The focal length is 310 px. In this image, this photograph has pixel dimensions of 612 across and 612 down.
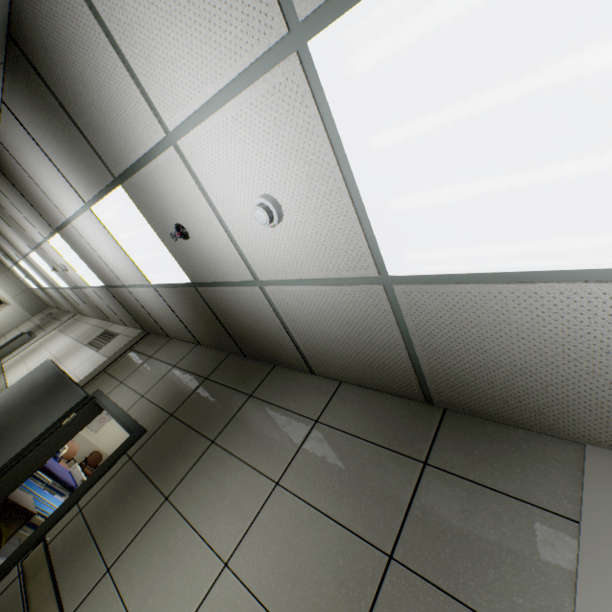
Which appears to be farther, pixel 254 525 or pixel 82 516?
pixel 82 516

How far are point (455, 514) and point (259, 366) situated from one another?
2.08 metres

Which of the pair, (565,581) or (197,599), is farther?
(197,599)

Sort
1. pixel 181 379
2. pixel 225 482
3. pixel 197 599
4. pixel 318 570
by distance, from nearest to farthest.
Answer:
1. pixel 318 570
2. pixel 197 599
3. pixel 225 482
4. pixel 181 379

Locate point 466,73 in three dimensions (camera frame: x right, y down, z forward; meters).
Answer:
(0.44, -0.64, 0.85)

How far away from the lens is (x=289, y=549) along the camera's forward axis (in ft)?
5.50

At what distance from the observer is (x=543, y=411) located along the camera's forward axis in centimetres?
148

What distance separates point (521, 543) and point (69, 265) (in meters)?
6.82

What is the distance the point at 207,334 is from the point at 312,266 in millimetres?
2293

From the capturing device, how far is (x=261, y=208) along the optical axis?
1551mm

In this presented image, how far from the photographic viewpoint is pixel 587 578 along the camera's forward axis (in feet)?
3.74

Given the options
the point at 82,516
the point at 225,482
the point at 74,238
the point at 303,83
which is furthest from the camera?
the point at 74,238

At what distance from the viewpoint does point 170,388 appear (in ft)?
11.7

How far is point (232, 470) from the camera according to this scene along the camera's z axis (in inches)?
88.9

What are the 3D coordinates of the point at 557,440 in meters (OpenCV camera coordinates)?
(1.26, 0.67, 1.55)

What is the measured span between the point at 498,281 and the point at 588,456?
99cm

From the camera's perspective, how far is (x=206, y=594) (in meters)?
1.68

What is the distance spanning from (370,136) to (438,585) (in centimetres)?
184

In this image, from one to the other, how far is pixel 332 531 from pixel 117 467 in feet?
7.37

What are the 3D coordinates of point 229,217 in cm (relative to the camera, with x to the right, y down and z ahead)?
(-47, -54, 189)

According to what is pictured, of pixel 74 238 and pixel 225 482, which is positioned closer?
pixel 225 482

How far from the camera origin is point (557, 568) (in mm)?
1212

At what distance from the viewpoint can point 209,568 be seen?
1776 millimetres
